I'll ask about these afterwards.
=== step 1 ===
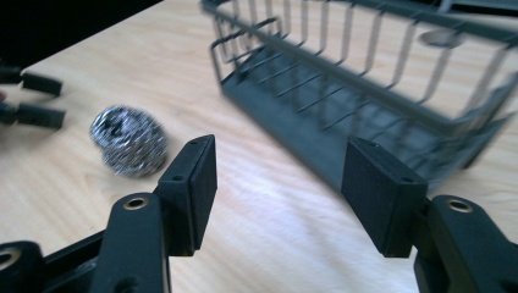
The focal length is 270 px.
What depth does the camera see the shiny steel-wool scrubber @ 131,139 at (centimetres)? 20.9 centimetres
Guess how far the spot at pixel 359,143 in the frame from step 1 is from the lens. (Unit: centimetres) 9.9 centimetres
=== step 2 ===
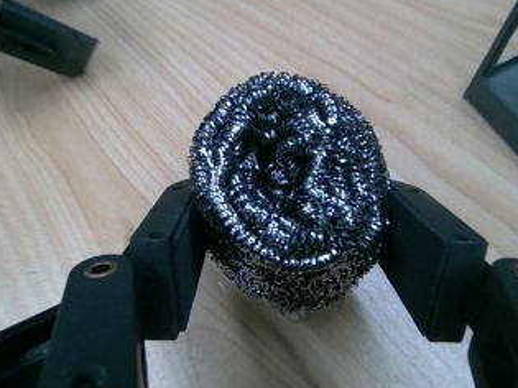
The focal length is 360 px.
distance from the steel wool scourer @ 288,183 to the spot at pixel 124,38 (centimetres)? 17.3 centimetres
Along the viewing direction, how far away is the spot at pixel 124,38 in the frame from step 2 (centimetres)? 20.4 centimetres
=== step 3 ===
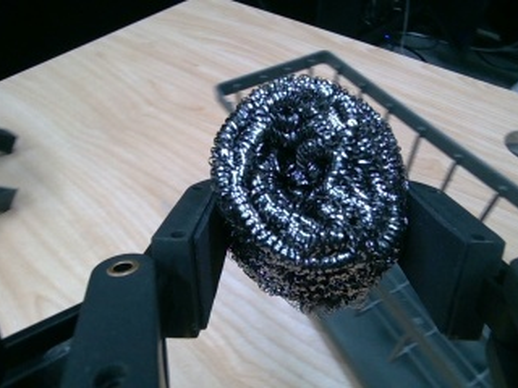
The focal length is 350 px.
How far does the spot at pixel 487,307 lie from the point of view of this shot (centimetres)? 6.8 centimetres
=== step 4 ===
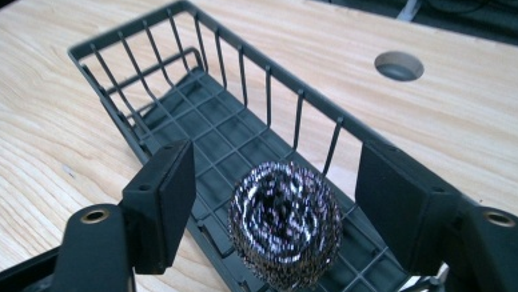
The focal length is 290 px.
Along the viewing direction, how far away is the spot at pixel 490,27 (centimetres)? 138.9 centimetres
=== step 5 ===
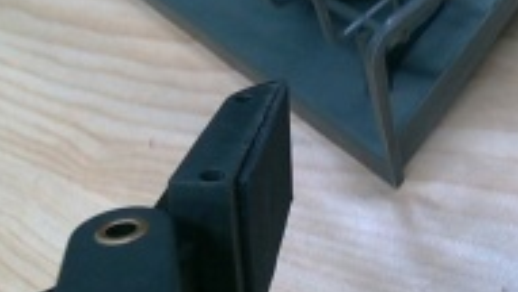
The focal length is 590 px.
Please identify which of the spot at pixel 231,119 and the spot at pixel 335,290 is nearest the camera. The spot at pixel 231,119
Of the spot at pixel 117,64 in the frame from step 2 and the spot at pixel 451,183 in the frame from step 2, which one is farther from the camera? The spot at pixel 117,64 in the frame from step 2
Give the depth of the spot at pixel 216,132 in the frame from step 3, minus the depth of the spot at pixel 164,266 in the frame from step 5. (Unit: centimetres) 29.6 centimetres
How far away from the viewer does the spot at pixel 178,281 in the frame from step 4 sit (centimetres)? 19.5 centimetres
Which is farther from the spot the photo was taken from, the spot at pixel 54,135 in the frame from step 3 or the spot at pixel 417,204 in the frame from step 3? The spot at pixel 54,135 in the frame from step 3
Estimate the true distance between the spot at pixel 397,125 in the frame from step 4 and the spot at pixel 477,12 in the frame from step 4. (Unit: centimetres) 165.0 centimetres
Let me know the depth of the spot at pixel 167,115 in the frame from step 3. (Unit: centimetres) 38.6 centimetres
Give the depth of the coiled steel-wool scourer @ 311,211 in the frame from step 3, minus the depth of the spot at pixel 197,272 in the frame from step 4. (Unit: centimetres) -12.0 centimetres
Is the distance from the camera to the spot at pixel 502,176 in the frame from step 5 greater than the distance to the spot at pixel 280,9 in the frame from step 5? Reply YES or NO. NO
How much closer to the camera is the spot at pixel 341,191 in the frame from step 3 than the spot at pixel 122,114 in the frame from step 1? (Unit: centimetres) 13.8 centimetres
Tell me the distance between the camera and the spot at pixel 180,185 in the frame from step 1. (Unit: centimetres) 7.3 centimetres
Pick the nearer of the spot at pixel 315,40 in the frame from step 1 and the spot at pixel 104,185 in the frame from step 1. The spot at pixel 104,185 in the frame from step 1
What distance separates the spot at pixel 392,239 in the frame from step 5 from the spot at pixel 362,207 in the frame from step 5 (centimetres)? 1.5 centimetres
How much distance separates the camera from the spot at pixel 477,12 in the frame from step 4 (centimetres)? 145.4 centimetres
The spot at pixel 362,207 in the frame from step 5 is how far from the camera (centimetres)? 17.8 centimetres
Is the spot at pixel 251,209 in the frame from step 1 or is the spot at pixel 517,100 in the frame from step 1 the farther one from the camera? The spot at pixel 517,100 in the frame from step 1
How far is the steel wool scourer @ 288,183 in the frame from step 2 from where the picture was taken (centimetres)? 8.0 centimetres
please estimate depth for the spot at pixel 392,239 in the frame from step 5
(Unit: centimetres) 16.9 centimetres
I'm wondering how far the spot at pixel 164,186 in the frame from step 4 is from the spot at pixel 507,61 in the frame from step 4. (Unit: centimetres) 37.8 centimetres
